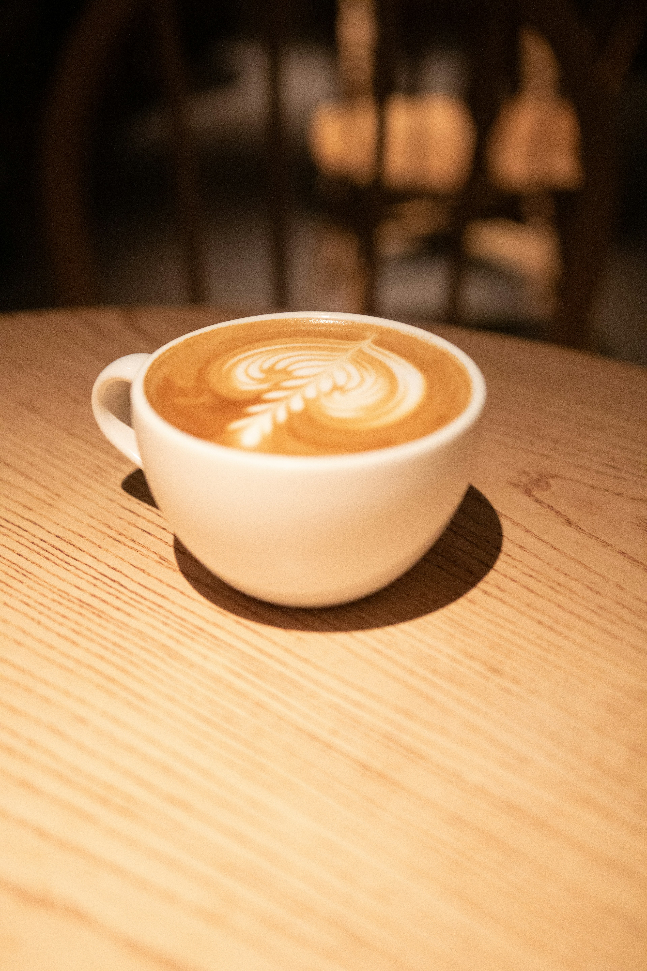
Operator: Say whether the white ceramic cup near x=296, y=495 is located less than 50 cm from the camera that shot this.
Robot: yes
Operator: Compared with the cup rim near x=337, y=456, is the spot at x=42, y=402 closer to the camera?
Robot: no
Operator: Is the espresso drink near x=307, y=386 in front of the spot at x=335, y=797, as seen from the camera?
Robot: no
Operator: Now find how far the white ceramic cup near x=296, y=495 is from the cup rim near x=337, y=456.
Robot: 15 mm
